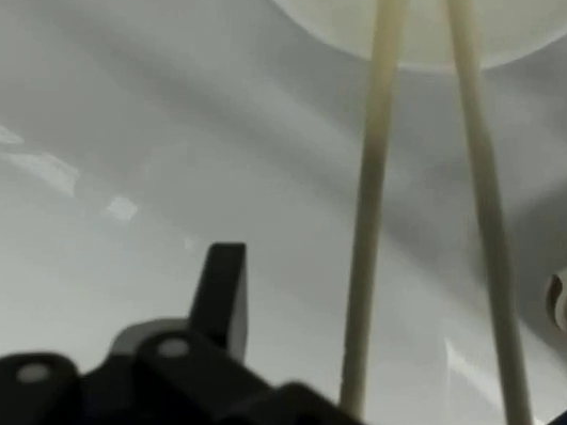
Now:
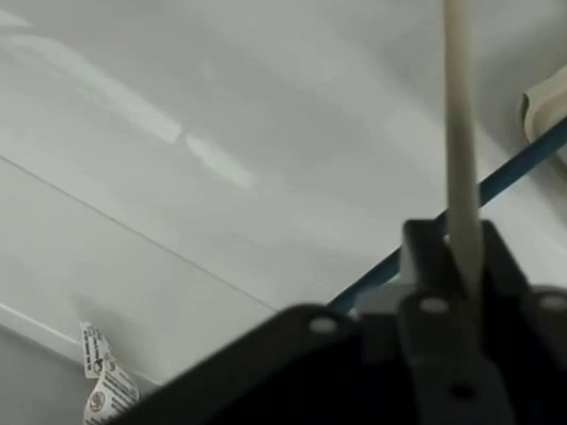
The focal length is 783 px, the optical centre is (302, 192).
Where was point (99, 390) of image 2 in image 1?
out of view
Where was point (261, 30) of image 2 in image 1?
[217, 185]
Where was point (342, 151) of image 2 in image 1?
[318, 314]
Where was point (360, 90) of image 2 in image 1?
[341, 249]
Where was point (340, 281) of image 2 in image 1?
out of view
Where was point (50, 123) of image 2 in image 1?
out of view
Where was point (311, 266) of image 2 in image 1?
out of view
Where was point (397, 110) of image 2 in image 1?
[386, 271]
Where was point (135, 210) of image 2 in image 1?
hidden
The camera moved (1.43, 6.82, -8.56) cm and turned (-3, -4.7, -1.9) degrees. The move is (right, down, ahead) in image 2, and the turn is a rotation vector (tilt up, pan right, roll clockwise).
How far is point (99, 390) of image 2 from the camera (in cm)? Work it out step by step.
Same point in image 1: out of view, so can't triangulate
Depth ≈ 43.5 cm
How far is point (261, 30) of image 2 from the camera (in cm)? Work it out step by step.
Same point in image 1: (217, 185)
Lens distortion: small
With the camera's turn undone = (217, 185) rotated by (3, 4.7, 1.9) degrees = (282, 142)
Shift in y = 142 - 30 = 112 px
Pixels from centre = 142 - 192 = -50 px
Depth = (focal length * move down - pixels from centre * move ahead) / shift = (783 * 6.82 - (-50) * (-8.56)) / 112 = (5340.06 - 428) / 112 = 4912.06 / 112 = 43.9 cm
